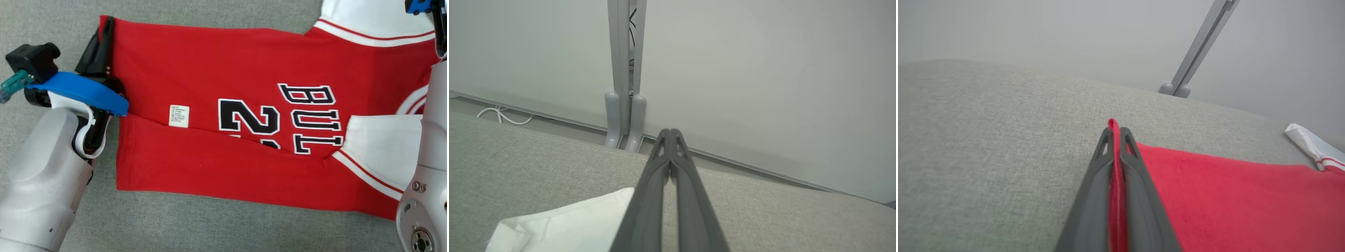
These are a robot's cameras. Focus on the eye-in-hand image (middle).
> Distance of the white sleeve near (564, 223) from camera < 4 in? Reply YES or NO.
NO
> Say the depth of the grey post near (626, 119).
51.2 cm
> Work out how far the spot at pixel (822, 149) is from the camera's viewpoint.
45.8 cm
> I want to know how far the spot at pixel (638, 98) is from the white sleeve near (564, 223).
33.8 cm
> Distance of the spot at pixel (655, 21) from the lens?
31.8 cm
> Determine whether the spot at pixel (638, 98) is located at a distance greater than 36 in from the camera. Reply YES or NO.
NO
